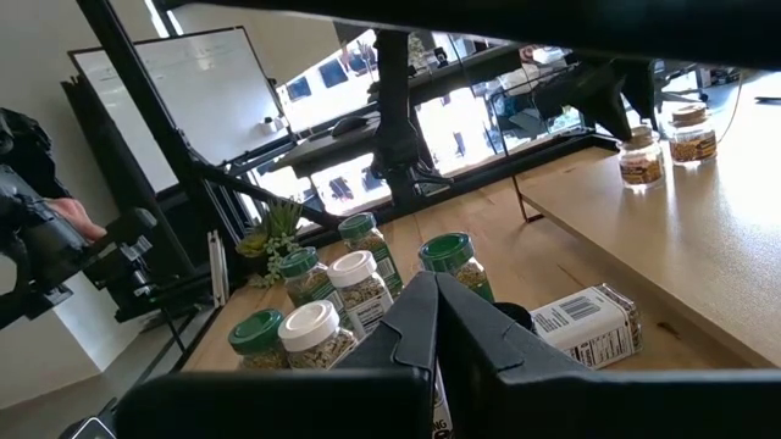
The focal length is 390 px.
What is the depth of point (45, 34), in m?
2.240
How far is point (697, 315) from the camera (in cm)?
24.6
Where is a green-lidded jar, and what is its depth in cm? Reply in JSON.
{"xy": [446, 254], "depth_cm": 30.7}
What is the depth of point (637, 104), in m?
0.421
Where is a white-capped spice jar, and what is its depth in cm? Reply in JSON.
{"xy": [356, 279], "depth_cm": 34.6}
